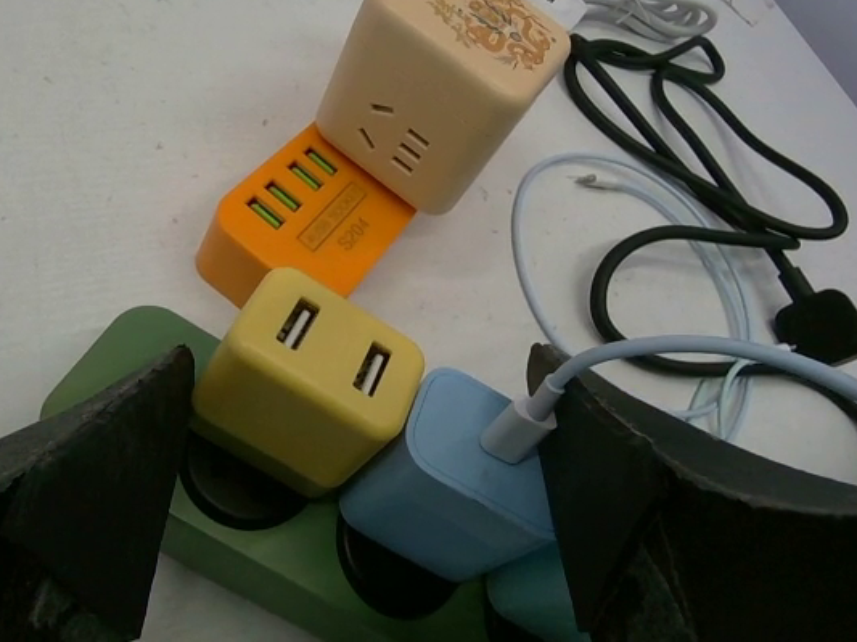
If a grayscale depth render shows close things white and distant things black, which would be whiter, the orange USB hub or the light blue plug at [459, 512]?
=> the light blue plug
Measured horizontally, which side edge of the photo is a shorter distance from the green power strip: left or right?
=> left
Going sideways from the left border of the picture to the light blue plug, would the path cross the green power strip's horizontal position?
=> yes
From the camera's perspective, is 'to the left of the orange USB hub' a wrong description of where the light blue plug is?
=> yes
If the two objects were slid sideways until they lined up along the camera's line of sight, which would block the other from view, the orange USB hub or the light blue plug?
=> the light blue plug
